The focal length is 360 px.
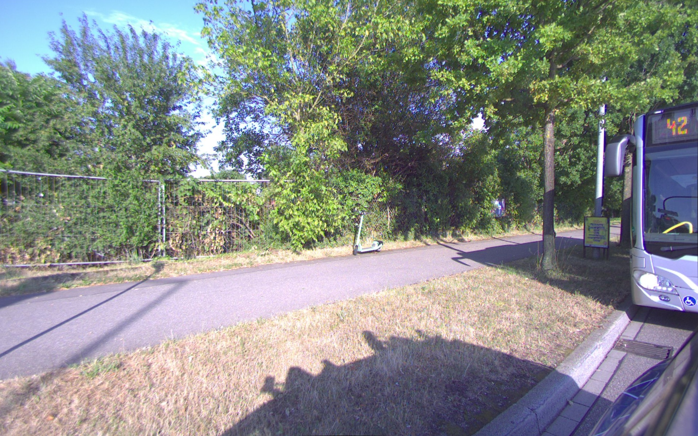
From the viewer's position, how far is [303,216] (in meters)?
8.91

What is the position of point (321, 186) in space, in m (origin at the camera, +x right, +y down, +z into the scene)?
(-0.53, -0.61, 8.51)

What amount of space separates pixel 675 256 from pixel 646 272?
534 mm

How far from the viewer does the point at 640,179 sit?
219 inches

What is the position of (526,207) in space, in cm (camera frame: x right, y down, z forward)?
(1032, -35, 2042)

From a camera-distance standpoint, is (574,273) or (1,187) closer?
(574,273)

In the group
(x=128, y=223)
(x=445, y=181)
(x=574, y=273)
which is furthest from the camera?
(x=445, y=181)

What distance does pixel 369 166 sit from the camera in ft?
38.1

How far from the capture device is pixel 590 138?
13.3 meters

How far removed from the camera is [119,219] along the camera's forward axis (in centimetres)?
782

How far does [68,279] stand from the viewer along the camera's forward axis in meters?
5.77

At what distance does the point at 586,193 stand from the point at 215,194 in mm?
29275

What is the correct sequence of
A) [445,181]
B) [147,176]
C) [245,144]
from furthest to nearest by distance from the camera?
[445,181] → [245,144] → [147,176]

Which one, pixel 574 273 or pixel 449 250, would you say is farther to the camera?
pixel 449 250

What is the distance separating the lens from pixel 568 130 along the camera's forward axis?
42.2 ft

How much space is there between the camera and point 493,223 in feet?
54.4

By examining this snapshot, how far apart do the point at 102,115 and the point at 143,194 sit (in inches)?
75.7

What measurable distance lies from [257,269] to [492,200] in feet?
42.0

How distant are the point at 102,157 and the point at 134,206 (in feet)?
3.77

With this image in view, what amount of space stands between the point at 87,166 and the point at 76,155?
835 millimetres

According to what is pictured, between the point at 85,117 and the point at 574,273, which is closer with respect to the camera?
the point at 574,273

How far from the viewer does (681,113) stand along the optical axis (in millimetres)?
4692

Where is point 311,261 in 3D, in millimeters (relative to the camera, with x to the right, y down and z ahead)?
(-747, 1051, 8238)
